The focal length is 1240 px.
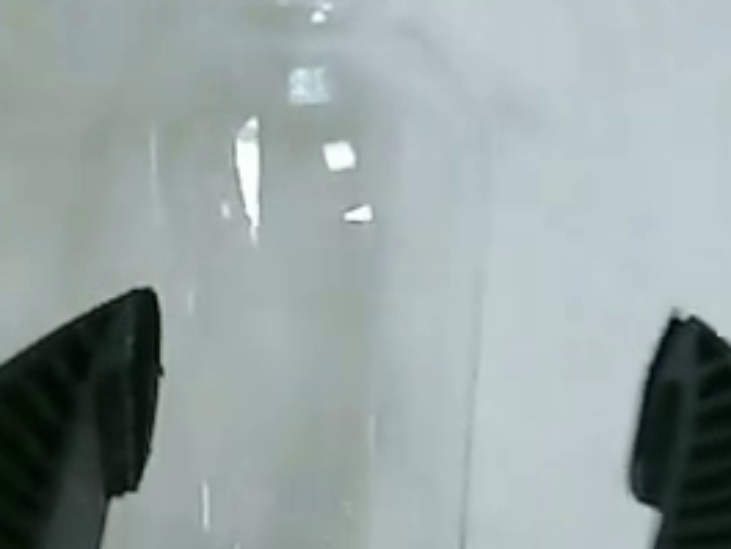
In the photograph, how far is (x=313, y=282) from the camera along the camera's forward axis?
0.17 metres

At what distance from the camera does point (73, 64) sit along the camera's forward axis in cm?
16.3

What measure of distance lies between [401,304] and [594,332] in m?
0.03

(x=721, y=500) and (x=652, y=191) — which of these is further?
(x=652, y=191)

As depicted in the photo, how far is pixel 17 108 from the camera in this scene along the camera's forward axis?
16.4 centimetres

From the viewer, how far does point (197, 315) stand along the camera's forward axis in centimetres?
17.5

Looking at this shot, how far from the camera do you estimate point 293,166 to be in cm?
16.9

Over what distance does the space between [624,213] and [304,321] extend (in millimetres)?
48

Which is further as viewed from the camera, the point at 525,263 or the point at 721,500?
the point at 525,263

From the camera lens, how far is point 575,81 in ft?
0.57

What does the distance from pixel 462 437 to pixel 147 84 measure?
0.07 m

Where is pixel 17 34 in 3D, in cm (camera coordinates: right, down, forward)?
(-4.6, -3.2, 16.0)

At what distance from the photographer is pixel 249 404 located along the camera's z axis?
0.587ft

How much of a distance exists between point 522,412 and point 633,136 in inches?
1.70

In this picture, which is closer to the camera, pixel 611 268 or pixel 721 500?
pixel 721 500

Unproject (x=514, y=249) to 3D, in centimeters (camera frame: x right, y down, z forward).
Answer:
(2.1, -0.4, 17.9)

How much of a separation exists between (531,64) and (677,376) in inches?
2.48

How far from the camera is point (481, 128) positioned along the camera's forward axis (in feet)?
0.57

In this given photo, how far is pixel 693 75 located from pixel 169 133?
0.07m

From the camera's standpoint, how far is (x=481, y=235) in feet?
0.58

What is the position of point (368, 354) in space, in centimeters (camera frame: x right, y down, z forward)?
(0.0, 1.1, 17.9)
